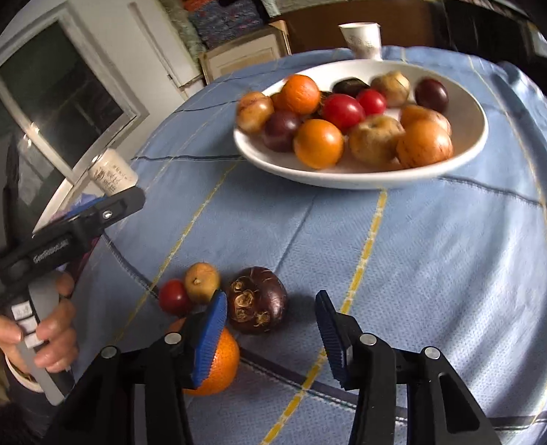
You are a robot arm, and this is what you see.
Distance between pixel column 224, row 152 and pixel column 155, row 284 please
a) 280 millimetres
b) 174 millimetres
b) 174 millimetres
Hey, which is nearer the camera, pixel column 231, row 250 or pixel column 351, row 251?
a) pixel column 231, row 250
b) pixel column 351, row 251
b) pixel column 351, row 251
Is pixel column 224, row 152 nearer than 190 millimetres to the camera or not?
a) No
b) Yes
a) No
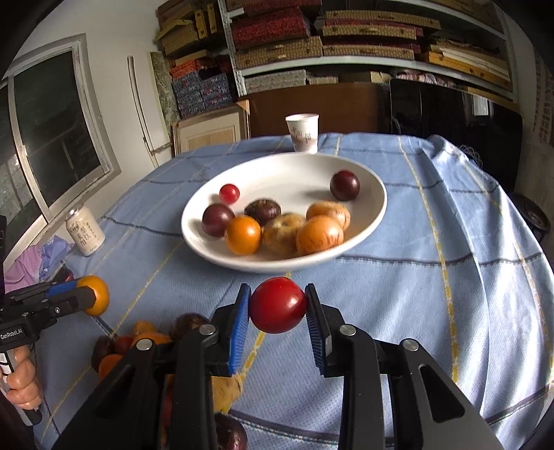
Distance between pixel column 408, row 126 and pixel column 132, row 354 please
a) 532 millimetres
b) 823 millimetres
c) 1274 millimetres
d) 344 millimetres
c) 1274 millimetres
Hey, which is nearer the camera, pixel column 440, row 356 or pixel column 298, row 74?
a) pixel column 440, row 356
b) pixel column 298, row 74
a) pixel column 440, row 356
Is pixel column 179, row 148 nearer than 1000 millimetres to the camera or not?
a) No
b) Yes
a) No
